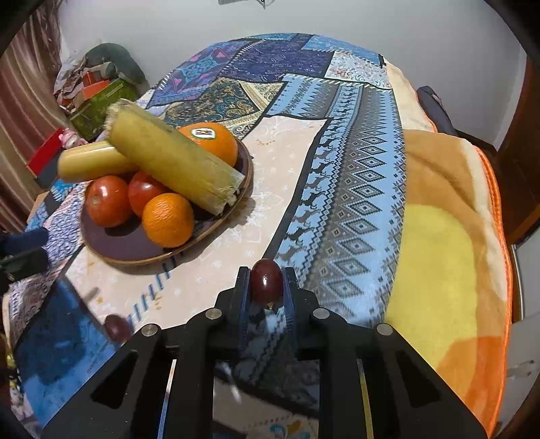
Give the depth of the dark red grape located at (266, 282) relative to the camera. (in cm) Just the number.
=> 11.0
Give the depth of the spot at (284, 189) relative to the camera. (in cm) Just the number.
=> 17.2
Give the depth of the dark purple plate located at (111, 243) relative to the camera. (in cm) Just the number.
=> 14.8
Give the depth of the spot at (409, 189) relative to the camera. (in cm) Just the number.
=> 12.7
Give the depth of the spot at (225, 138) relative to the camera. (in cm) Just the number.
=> 16.4
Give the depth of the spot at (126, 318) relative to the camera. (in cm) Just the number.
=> 12.0
